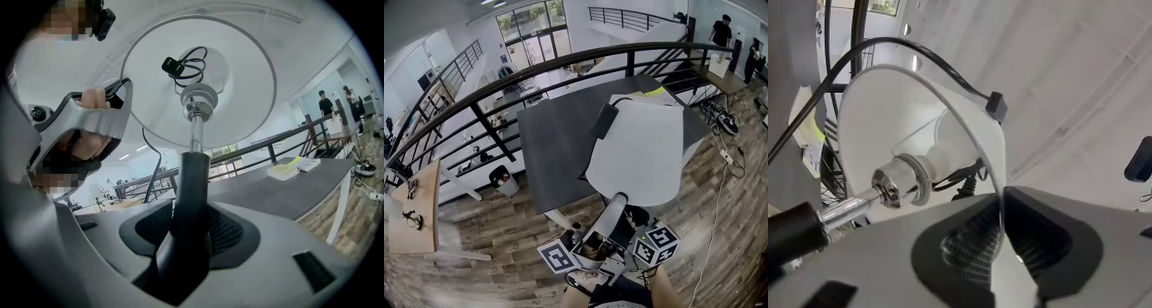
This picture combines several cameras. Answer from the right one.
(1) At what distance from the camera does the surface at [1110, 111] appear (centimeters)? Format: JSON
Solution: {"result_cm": 141.3}
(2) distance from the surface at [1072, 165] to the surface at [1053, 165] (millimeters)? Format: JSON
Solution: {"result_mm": 359}
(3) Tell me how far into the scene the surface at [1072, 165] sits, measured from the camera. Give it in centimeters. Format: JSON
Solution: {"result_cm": 212.8}
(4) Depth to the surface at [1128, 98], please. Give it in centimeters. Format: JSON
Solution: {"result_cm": 114.8}
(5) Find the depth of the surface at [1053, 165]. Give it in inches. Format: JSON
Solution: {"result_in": 96.0}
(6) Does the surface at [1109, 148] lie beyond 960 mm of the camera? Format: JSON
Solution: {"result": true}
